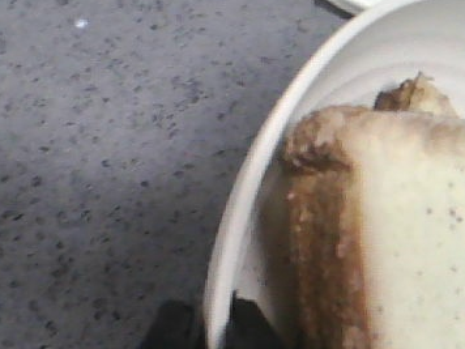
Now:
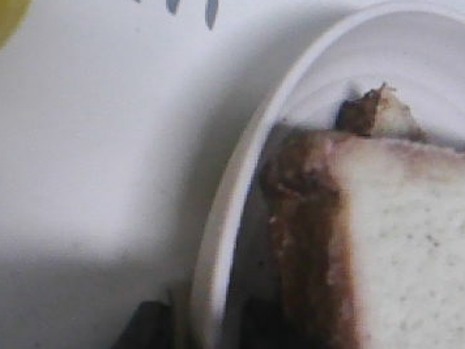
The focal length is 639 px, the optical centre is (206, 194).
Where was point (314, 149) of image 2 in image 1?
moved
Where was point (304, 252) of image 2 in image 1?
moved
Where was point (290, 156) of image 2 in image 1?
moved
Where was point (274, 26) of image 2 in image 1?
out of view
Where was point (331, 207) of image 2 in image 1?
moved
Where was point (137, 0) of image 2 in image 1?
out of view
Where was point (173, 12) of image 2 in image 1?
out of view
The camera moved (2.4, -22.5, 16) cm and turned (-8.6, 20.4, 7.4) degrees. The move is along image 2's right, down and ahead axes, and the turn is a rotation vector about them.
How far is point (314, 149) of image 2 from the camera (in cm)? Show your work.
Same point in image 1: it moved, so can't triangulate
Depth ≈ 12.2 cm
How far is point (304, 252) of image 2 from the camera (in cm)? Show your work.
Same point in image 1: it moved, so can't triangulate
Depth ≈ 12.6 cm
